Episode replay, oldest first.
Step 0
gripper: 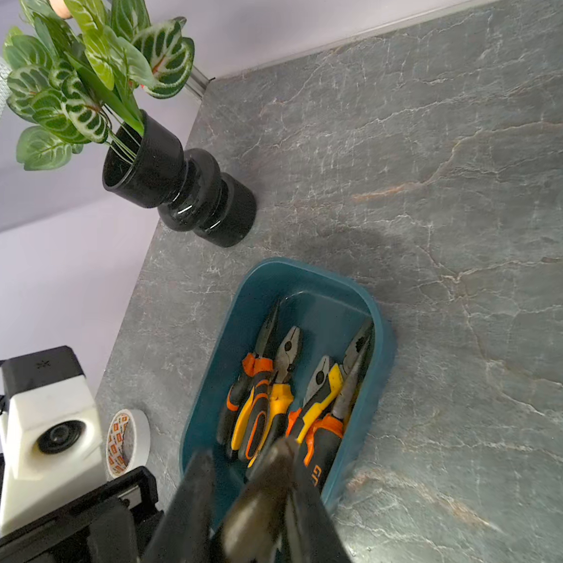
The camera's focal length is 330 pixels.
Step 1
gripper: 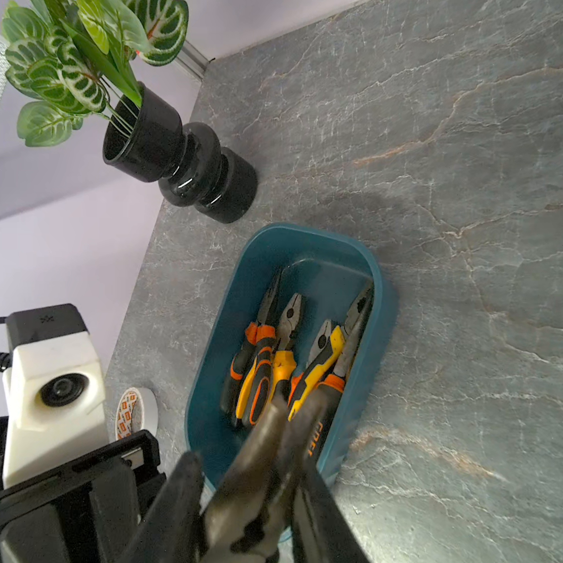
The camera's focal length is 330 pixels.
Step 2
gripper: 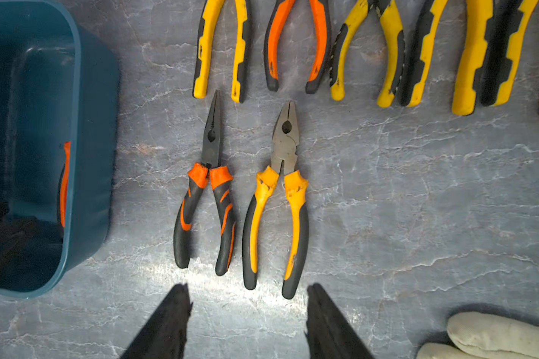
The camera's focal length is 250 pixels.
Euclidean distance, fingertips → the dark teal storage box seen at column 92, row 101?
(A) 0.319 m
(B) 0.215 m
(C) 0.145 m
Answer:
B
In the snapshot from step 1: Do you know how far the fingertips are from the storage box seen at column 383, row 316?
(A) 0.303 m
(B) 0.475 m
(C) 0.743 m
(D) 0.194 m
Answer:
D
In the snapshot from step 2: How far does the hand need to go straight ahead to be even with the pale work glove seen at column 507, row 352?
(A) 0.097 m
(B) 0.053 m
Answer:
B
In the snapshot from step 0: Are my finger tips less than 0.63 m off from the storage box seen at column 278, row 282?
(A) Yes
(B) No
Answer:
A
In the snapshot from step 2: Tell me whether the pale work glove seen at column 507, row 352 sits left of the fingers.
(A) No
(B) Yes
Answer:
A
